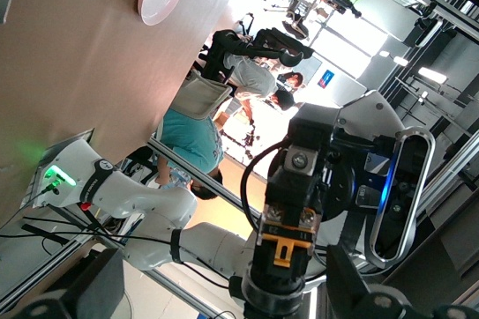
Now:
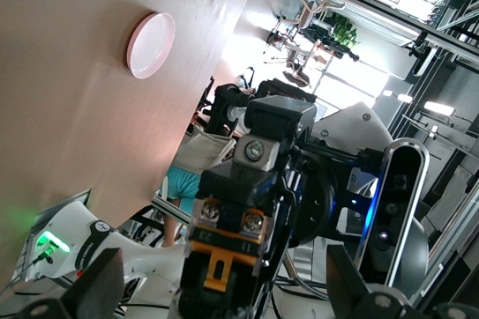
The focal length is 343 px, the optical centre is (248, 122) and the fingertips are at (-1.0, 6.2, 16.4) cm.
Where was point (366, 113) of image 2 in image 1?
[379, 102]
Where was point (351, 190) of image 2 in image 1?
[367, 170]
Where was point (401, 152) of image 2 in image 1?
[412, 139]
